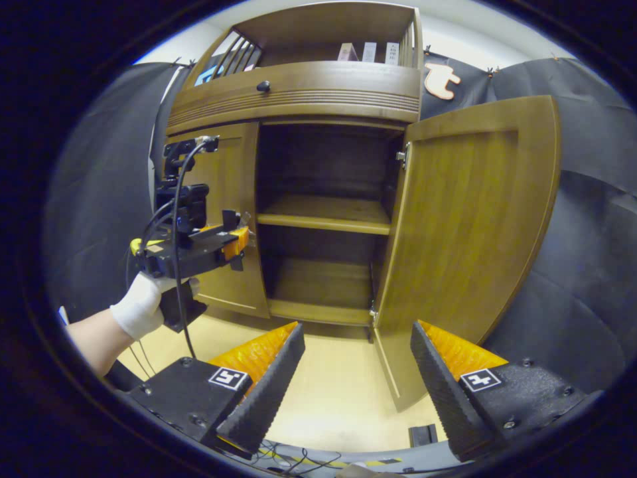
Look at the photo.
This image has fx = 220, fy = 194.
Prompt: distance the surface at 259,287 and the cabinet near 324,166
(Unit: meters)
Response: around 0.483 m

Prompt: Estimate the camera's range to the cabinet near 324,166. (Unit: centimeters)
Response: around 68.6 cm

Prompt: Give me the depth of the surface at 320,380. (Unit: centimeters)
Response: around 41.2 cm

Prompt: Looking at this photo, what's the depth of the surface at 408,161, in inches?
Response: around 11.9 in

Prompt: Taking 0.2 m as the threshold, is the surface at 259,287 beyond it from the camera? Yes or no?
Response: yes

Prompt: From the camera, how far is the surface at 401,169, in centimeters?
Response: around 34.0 cm

